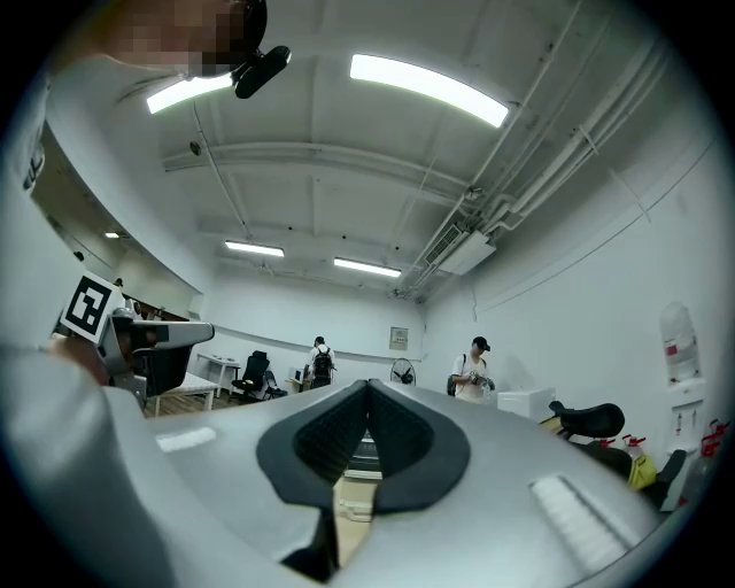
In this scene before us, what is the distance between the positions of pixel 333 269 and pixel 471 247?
9.681 feet

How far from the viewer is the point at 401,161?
1.809m

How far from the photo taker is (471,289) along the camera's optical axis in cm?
290.9

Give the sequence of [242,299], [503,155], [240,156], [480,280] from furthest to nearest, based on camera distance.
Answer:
1. [242,299]
2. [480,280]
3. [240,156]
4. [503,155]

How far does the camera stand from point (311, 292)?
4174 millimetres

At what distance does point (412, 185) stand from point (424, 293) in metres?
2.914

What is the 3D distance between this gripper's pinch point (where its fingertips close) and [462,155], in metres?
2.682

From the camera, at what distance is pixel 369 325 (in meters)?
4.178

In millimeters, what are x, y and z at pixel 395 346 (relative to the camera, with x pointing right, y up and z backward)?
(669, -1300, -4135)

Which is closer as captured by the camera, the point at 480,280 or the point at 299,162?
the point at 299,162

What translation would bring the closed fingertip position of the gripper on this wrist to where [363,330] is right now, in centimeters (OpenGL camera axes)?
(-11.2, -83.2, -400.9)

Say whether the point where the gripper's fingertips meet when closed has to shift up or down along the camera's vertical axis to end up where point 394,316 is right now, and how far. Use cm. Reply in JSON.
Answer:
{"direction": "down", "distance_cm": 53.5}

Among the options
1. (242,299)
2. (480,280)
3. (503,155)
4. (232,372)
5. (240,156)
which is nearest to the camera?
(503,155)

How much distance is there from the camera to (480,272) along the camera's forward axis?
272.9cm

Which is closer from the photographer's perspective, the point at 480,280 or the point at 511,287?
the point at 511,287

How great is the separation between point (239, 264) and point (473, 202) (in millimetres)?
5179

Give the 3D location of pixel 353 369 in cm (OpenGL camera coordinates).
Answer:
(-35.0, -173.9, -378.1)

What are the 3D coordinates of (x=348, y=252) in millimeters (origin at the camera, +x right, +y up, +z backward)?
(-416, 867, -3553)

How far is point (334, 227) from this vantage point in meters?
3.053

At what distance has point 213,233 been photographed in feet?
9.651

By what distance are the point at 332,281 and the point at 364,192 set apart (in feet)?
7.865

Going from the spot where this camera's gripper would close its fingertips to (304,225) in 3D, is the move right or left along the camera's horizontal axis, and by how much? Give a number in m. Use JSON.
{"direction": "left", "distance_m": 1.196}

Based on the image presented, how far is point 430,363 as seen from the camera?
3799 mm

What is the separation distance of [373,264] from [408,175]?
4.985ft

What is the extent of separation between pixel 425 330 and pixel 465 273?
1.866 metres

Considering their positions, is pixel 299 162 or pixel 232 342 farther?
pixel 232 342

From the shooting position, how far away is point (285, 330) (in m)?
3.756
